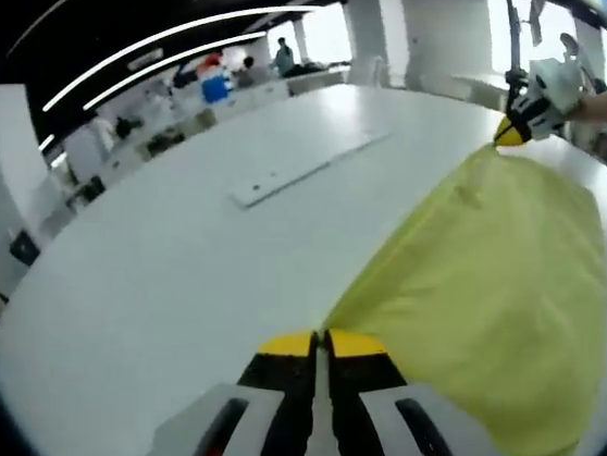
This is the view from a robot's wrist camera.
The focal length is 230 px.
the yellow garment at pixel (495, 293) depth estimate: 11.1 cm.
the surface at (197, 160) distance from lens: 45.0 cm.
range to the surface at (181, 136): 350.9 cm.
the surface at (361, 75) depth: 201.2 cm.
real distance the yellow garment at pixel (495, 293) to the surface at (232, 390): 16.1 cm.
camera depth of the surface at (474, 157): 24.2 cm.
